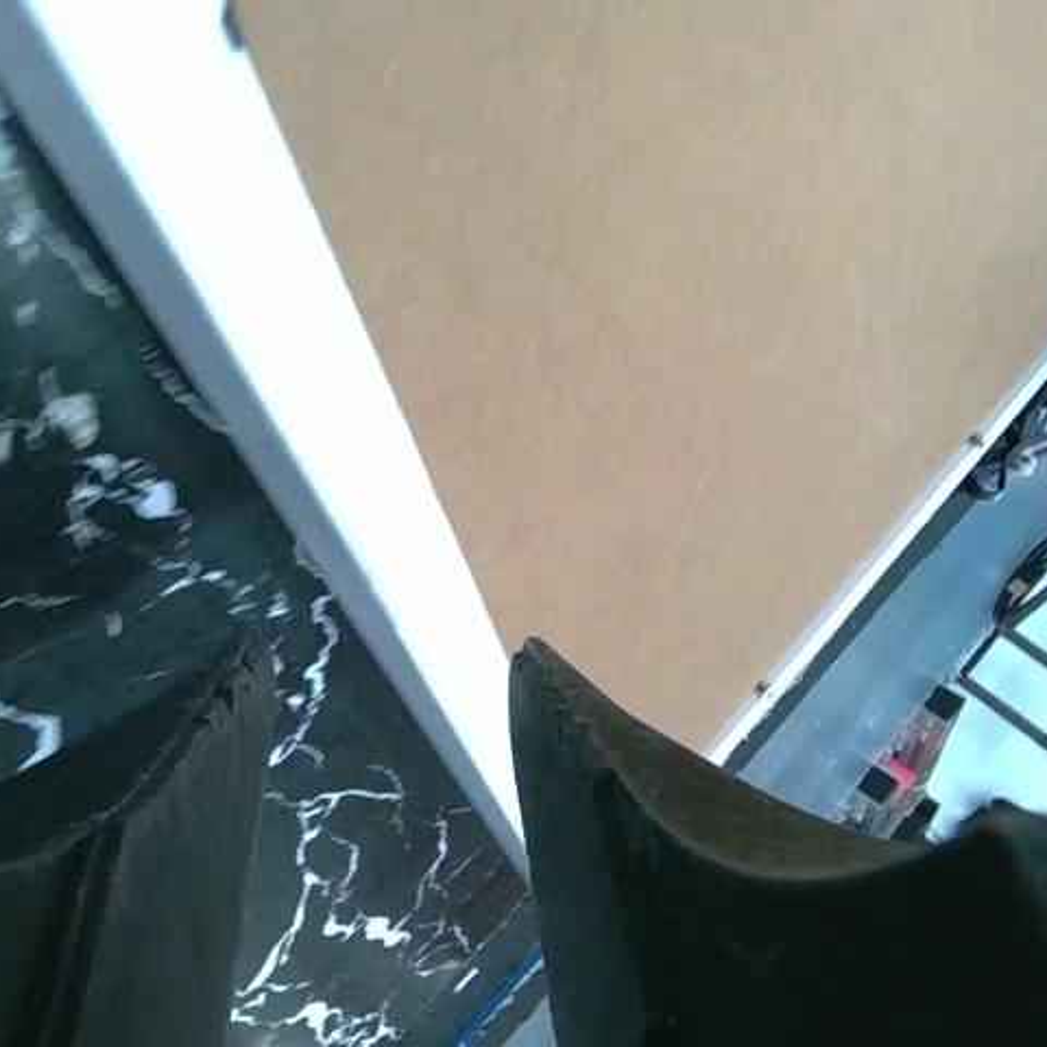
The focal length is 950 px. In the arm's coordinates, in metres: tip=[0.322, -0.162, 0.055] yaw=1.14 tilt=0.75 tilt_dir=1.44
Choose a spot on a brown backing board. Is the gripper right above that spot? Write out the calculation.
Brown backing board: pixel (705, 217)
Spot straight below the gripper: (252, 533)
Gap right in the image ~ 0.120 m
Gap up in the image ~ 0.032 m
Image right, in the arm's axes = (cos(yaw), sin(yaw)) = (cos(1.14), sin(1.14)) = (0.418, 0.909)
Image up, in the arm's axes = (-sin(yaw), cos(yaw)) = (-0.909, 0.418)
Move = gap right * image right + gap up * image up = 0.120 * (0.418, 0.909) + 0.032 * (-0.909, 0.418) = (0.021, 0.122) m
Goal = tip + move = (0.322, -0.162) + (0.021, 0.122) = (0.343, -0.040) m
Length of the move = sqrt(0.021**2 + 0.122**2) = 0.124 m
Lined up (within 0.02 m)? 0.124 >= 0.02, so no
